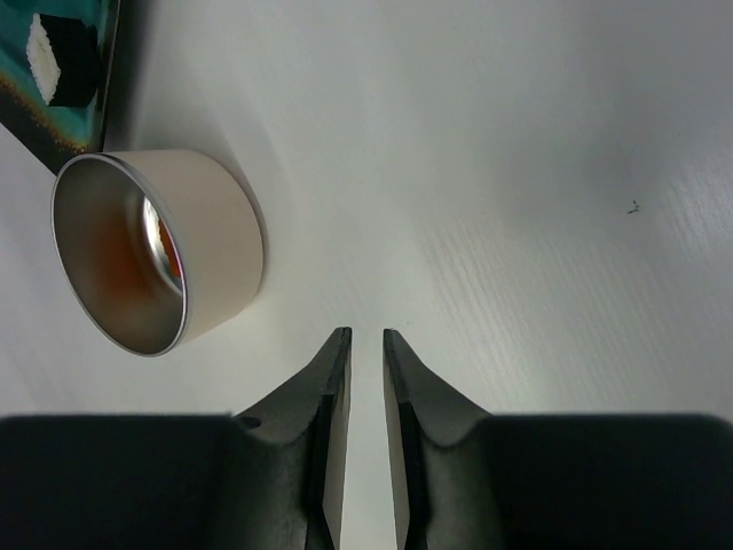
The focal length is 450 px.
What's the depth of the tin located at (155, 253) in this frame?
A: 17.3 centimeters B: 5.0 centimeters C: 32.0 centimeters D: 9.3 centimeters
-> C
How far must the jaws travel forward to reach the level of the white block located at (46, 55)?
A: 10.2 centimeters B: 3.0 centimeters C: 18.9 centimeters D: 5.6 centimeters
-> C
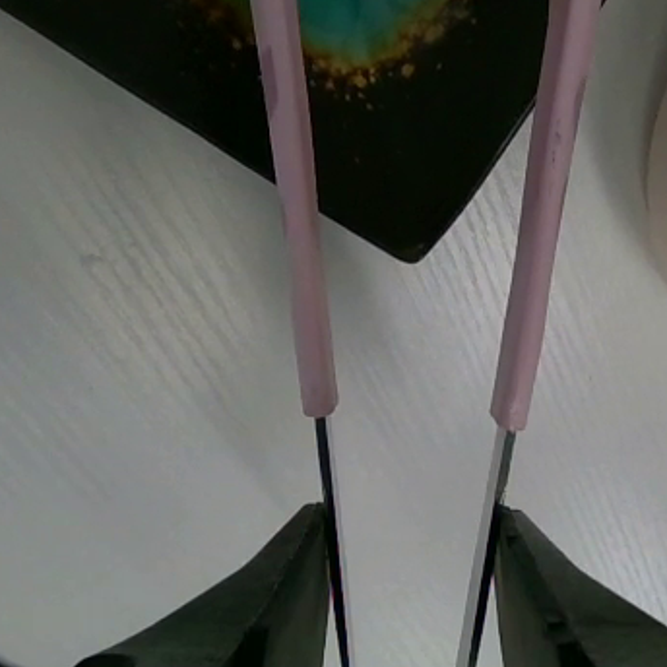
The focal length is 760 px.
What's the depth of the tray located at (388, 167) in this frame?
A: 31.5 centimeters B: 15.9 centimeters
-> B
